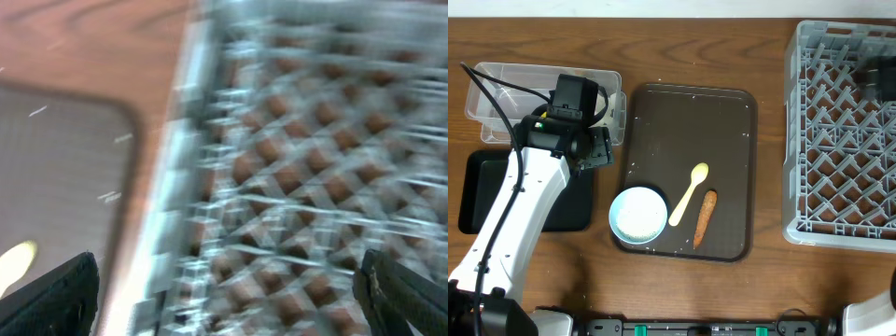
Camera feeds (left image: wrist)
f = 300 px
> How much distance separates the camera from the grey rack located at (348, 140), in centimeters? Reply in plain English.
Roughly 33.0 cm.
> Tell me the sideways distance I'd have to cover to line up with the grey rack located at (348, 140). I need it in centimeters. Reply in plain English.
From here, 13.5 cm right.
